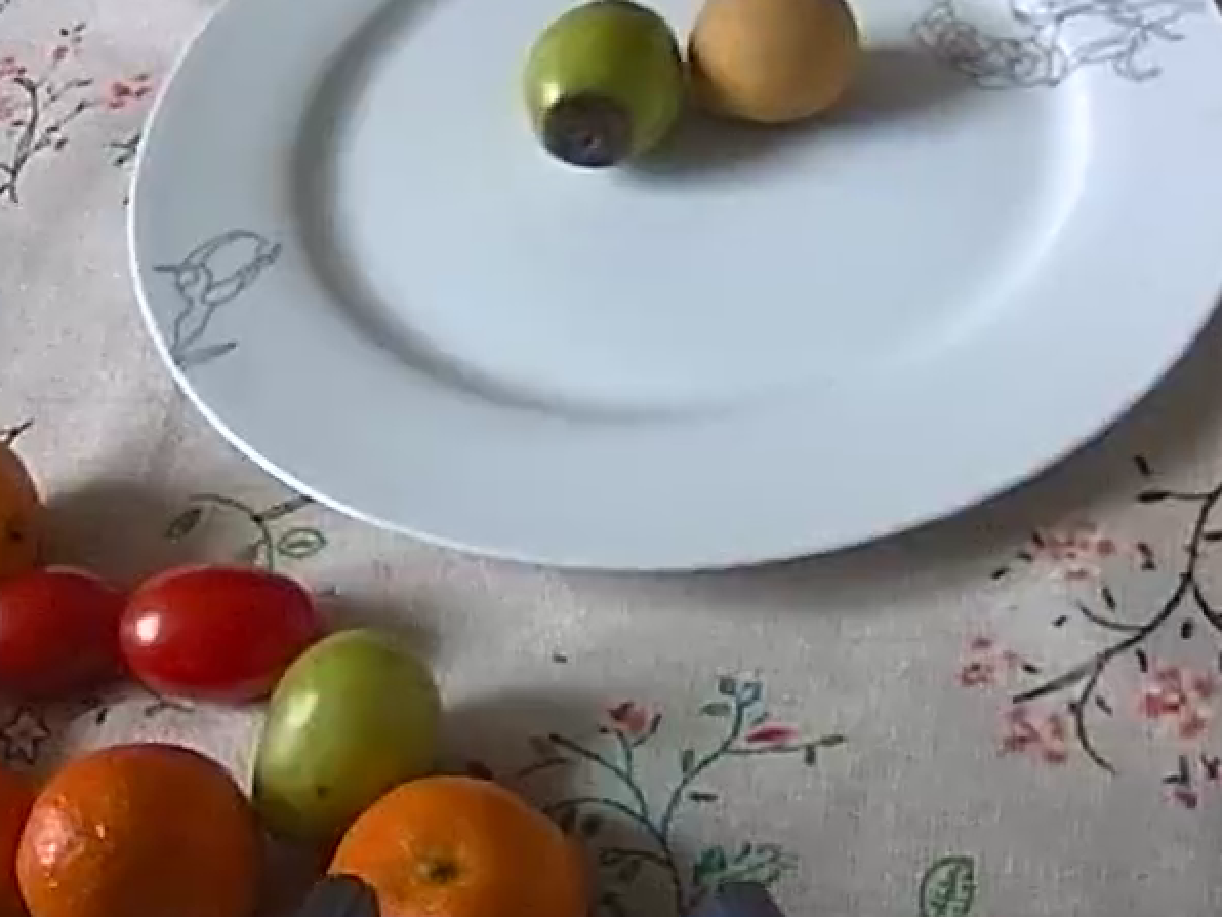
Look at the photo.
Horizontal move in the image needed to bring the red fruit located at (212,632) to the white plate located at (747,347): right.
Left/right direction to push the white plate located at (747,347) to the green fruit located at (347,727): left.
To place the white plate located at (747,347) at the small orange located at (142,856), the robot would have to move it horizontally to the left in the image.
Vertical direction in the photo, the red fruit located at (212,632) to the small orange located at (142,856): down.
